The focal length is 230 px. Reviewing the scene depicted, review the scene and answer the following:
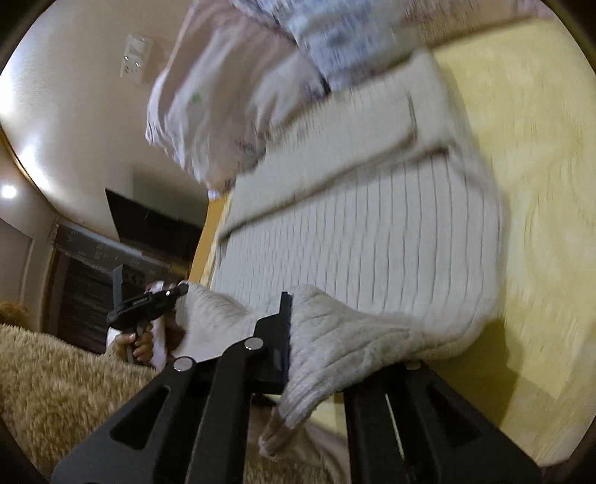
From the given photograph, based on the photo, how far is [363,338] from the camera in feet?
0.25

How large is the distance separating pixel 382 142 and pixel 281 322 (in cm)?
20.3

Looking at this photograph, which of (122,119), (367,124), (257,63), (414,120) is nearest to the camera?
(414,120)

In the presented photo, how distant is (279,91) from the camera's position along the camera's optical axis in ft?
1.17

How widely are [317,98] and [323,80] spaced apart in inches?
1.53

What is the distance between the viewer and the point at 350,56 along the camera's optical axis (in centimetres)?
25.1

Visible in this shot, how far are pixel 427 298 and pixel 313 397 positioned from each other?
11.5 cm

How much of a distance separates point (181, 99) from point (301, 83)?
259 millimetres

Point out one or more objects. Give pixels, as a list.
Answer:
- wall switch (136, 59)
- sweater (372, 231)

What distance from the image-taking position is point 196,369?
6.8 cm

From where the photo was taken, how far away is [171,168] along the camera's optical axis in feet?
3.06

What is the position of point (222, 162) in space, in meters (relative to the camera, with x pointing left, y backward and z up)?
(0.174, -0.505, 0.191)

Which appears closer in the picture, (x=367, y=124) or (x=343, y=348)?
(x=343, y=348)

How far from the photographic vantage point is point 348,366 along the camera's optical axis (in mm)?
66

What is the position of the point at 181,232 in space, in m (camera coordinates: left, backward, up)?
(0.650, -1.194, 0.063)

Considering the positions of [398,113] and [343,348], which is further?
[398,113]

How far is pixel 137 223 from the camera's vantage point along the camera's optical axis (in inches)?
44.24

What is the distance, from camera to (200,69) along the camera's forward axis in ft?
1.05
